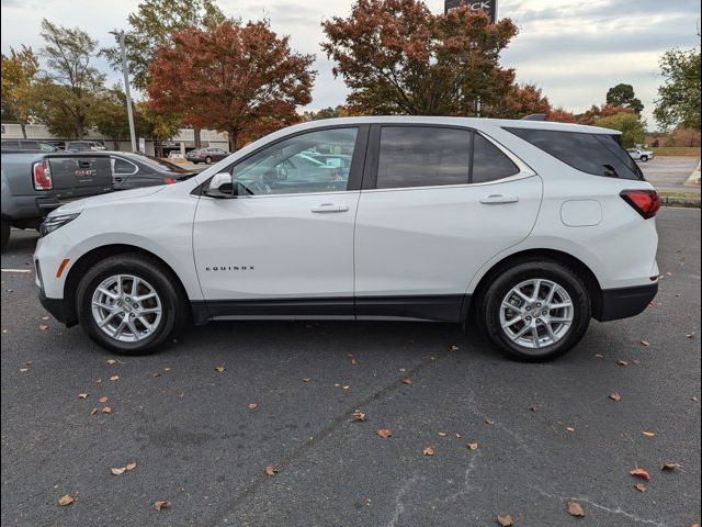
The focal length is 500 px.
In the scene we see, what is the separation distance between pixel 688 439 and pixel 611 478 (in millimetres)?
674

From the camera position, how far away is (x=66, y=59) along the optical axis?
3244cm

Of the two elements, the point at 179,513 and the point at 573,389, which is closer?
the point at 179,513

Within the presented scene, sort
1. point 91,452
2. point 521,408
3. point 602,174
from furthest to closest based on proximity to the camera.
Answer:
point 602,174 > point 521,408 > point 91,452

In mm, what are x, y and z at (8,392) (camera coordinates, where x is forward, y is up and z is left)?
(3256, -842, 2240)

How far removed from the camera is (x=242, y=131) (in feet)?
62.4

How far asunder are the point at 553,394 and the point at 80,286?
135 inches

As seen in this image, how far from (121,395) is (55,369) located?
74 cm

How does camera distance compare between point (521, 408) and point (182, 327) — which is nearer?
point (521, 408)

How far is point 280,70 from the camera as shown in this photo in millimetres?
17703

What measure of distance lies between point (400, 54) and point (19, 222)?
12.7 m

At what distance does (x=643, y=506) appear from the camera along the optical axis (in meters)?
2.23

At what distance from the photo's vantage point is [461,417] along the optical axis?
9.75ft

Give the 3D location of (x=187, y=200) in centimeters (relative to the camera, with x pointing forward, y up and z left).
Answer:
(366, 46, 120)

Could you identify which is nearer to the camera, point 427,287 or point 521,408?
point 521,408

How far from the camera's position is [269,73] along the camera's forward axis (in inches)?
693

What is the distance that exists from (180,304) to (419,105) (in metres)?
14.8

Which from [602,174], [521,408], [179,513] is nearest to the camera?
[179,513]

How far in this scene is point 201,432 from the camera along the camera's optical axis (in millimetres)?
2816

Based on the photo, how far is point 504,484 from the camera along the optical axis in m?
2.38

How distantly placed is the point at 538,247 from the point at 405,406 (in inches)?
58.1

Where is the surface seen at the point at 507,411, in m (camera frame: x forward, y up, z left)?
(3.04, -0.90, -0.95)

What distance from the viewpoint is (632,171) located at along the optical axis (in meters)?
3.67
